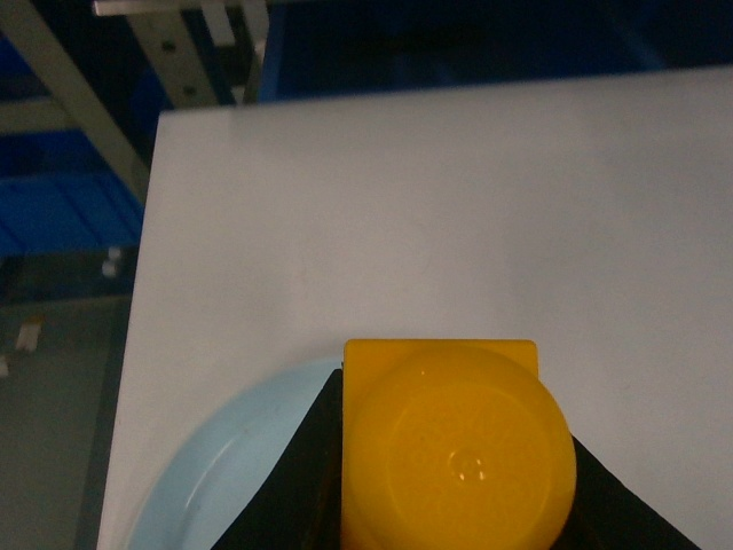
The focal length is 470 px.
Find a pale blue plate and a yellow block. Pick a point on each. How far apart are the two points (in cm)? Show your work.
Pale blue plate: pixel (218, 481), depth ≈ 20.2 cm
Yellow block: pixel (451, 460), depth ≈ 6.2 cm
Gap across the image ≈ 9.9 cm
Depth gap = 20.2 − 6.2 = 14.0 cm
Straight-line distance = √(gap across the image² + depth gap²) = √(9.9² + 14.0²) = 17.1 cm
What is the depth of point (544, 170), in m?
0.28
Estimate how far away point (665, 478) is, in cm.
20.5
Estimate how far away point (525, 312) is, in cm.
24.2
